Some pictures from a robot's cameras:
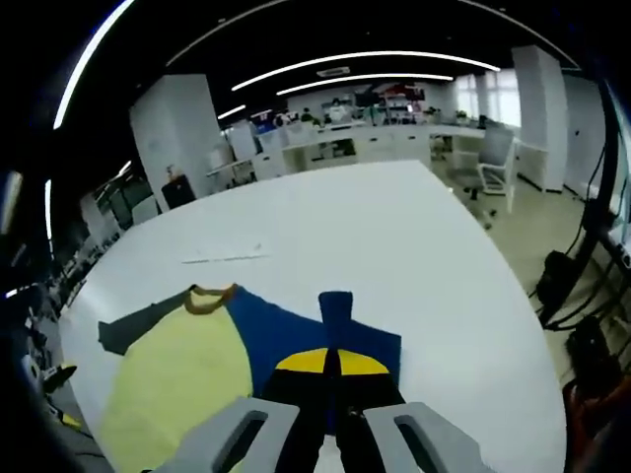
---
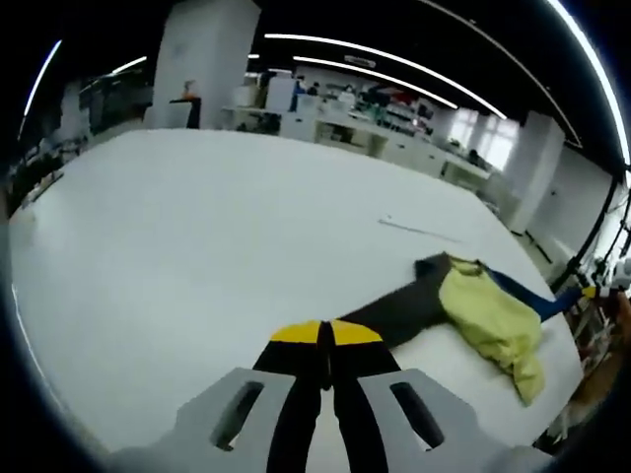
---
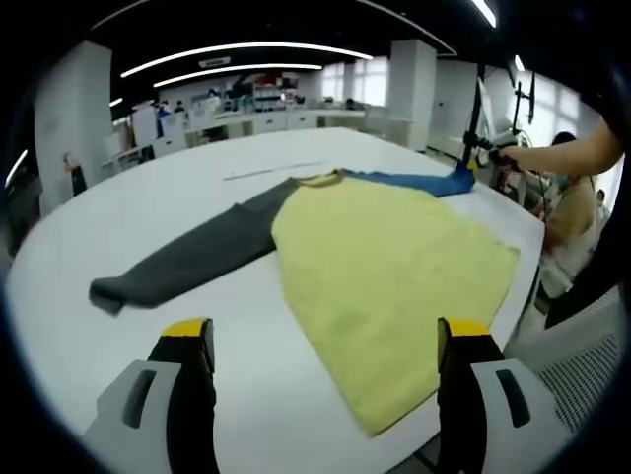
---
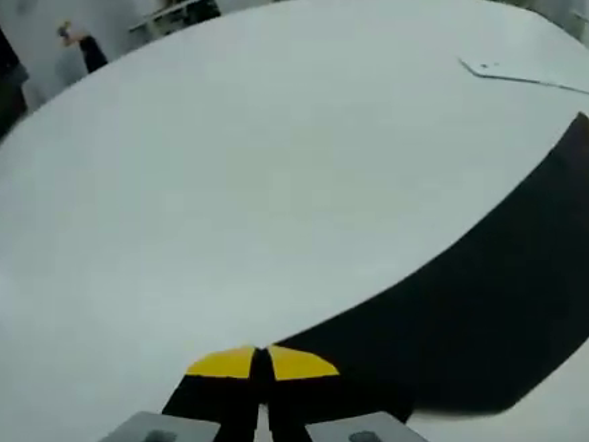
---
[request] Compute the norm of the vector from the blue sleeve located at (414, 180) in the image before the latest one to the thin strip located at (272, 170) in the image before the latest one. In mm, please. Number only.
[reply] 361
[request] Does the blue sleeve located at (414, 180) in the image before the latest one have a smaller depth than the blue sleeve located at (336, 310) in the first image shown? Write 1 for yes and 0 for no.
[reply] 0
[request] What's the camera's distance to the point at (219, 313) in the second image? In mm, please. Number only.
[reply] 220
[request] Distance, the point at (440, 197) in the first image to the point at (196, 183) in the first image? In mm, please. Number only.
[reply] 2913
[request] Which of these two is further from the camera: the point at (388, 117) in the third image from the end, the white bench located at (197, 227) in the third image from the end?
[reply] point at (388, 117) in the third image from the end
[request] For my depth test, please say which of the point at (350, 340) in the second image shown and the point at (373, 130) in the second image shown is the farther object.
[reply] point at (373, 130) in the second image shown
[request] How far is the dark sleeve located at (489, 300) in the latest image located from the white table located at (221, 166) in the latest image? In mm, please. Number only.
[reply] 229
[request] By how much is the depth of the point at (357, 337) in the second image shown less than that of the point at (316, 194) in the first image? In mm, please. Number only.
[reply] 553
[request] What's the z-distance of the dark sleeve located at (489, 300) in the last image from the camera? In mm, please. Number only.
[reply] 130
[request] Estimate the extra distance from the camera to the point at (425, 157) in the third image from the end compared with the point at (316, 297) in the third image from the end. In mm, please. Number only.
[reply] 1853
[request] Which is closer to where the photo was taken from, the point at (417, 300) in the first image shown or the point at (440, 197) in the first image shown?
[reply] point at (417, 300) in the first image shown
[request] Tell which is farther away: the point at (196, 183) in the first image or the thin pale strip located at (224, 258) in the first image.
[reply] point at (196, 183) in the first image
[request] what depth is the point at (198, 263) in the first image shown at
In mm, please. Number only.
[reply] 461
